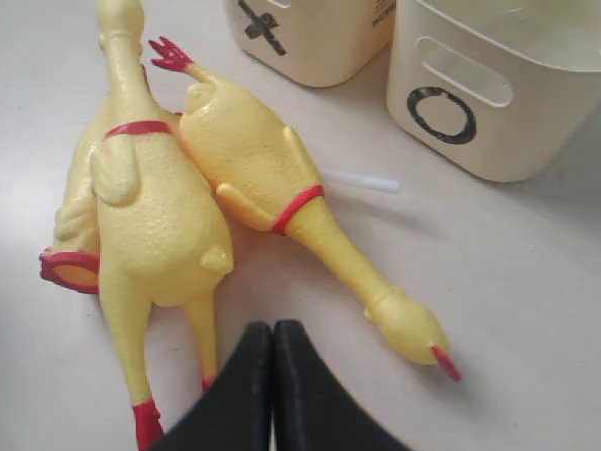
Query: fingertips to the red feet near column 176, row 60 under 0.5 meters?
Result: Yes.
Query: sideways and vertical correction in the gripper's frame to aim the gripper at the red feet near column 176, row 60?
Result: Left: 0.083 meters / up: 0.051 meters.
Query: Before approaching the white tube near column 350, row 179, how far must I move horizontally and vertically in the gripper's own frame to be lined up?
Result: Right: 0.073 meters / down: 0.046 meters.
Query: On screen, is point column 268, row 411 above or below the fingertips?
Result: Below.
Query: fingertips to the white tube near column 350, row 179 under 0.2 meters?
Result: No.
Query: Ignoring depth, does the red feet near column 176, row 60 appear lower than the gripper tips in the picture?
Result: No.
